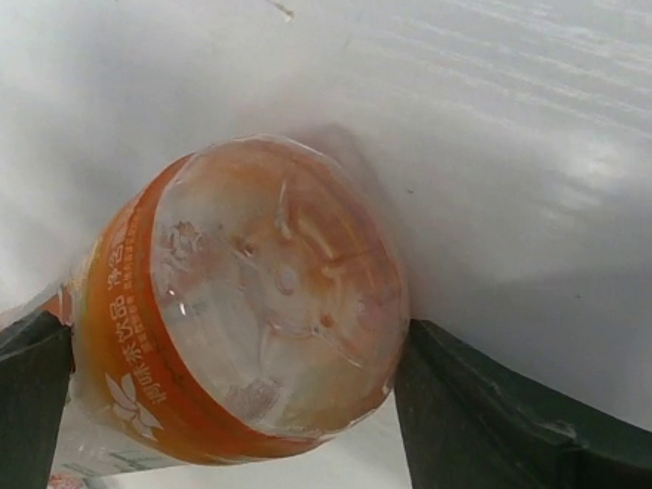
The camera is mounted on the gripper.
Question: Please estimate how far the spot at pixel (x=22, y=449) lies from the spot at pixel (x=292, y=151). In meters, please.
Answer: 0.077m.

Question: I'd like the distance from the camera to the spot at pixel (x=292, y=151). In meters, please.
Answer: 0.136m.

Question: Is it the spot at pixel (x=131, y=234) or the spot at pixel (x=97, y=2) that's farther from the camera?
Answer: The spot at pixel (x=97, y=2).

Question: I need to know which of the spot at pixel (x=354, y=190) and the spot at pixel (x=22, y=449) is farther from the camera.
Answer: The spot at pixel (x=354, y=190).

